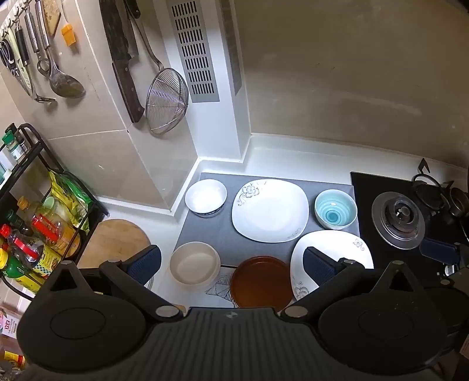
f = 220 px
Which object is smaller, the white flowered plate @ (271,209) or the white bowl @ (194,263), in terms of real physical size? The white bowl
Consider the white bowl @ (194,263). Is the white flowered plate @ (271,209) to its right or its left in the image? Right
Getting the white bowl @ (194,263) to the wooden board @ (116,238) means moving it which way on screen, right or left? Left
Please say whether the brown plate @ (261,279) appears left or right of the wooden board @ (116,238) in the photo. Right
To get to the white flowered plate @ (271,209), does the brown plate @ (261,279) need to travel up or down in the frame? Up
